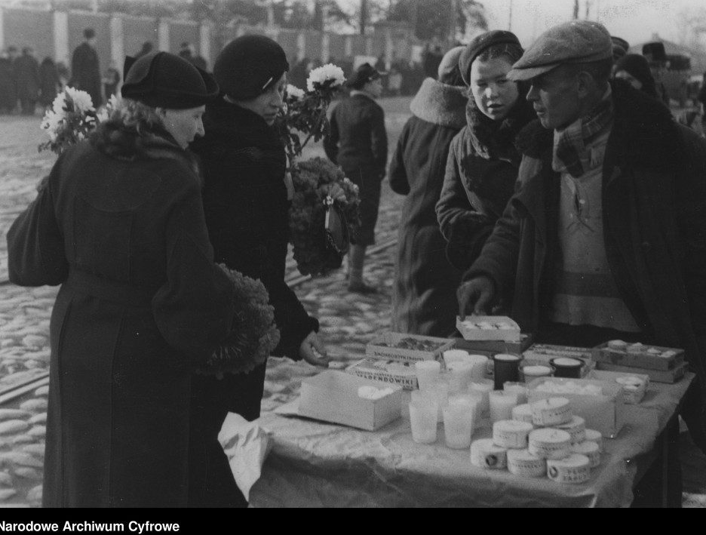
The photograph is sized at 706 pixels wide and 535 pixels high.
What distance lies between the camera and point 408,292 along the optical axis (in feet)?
14.2

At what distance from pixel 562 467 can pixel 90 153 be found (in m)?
1.41

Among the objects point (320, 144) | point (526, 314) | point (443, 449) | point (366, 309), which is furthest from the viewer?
point (366, 309)

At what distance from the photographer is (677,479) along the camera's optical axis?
8.66 ft

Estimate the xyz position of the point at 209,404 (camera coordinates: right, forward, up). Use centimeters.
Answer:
(-47, 280, -45)

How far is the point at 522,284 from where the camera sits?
299 cm

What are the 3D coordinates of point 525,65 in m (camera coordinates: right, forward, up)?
(0.56, 2.78, 0.66)

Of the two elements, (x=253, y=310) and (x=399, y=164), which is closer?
(x=253, y=310)

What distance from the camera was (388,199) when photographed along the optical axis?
8.88 m

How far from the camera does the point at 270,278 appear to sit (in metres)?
2.84

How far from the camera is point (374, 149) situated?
5.42 m

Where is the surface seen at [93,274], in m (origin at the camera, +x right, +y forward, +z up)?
(-0.68, 2.25, -0.02)

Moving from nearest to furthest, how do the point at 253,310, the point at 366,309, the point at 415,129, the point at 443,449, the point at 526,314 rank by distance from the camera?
the point at 443,449, the point at 253,310, the point at 526,314, the point at 415,129, the point at 366,309

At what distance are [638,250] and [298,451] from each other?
141cm

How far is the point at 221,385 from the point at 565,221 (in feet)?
4.25

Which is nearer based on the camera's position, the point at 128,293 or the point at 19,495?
the point at 128,293

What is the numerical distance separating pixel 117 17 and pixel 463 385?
299cm

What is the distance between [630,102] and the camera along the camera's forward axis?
2.80 metres

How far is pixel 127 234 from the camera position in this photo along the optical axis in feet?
7.14

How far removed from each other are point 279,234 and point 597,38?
4.00 ft

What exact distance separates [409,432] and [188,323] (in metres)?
0.62

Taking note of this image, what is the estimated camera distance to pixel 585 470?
5.98 feet
